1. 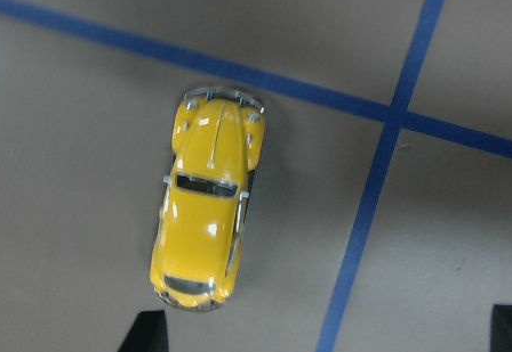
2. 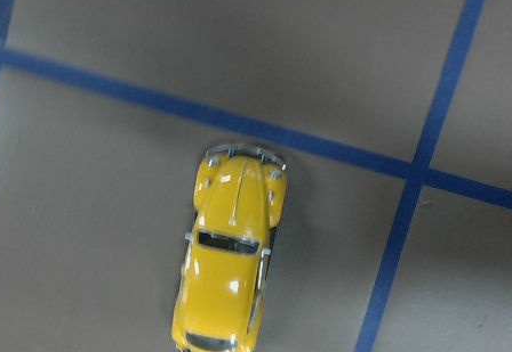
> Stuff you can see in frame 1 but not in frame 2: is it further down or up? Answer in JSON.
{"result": "down"}
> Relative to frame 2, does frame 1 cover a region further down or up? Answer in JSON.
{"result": "down"}
